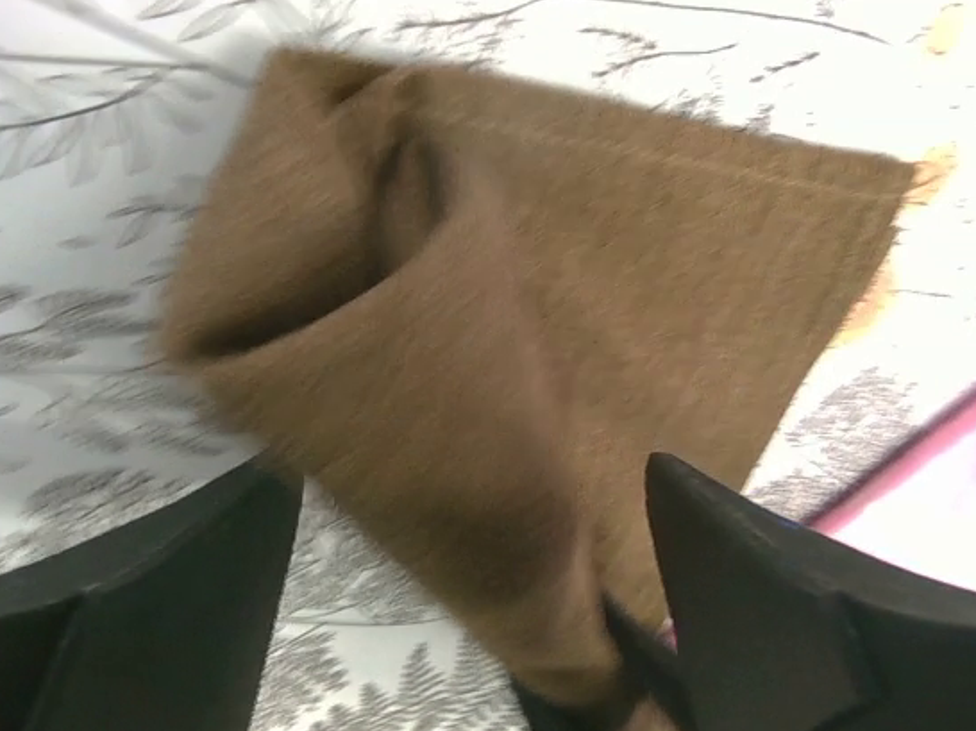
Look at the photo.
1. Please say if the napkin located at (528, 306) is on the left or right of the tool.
Right
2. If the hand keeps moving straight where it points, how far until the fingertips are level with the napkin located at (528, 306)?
2.4 cm
